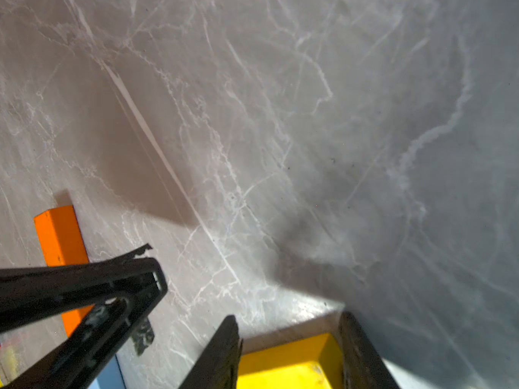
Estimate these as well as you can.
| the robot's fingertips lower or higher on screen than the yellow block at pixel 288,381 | Higher. |
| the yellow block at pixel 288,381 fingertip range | 0.02 m. |
